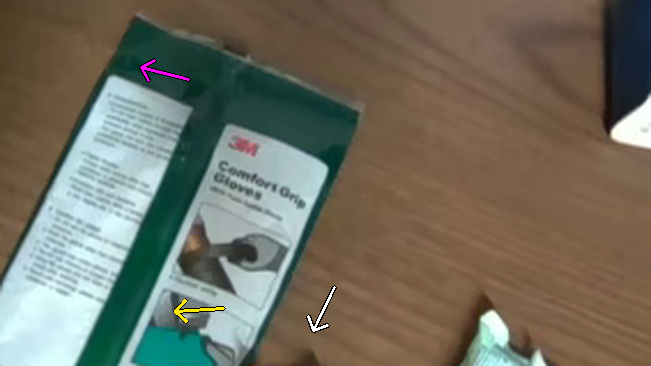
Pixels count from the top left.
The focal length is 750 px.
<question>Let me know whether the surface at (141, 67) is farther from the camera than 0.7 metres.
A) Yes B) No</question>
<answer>B</answer>
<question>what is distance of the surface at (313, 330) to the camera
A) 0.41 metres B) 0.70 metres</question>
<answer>A</answer>
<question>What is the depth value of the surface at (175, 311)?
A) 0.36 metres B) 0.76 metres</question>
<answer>A</answer>
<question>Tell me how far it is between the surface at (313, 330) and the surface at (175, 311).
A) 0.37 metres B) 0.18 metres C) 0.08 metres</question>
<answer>C</answer>
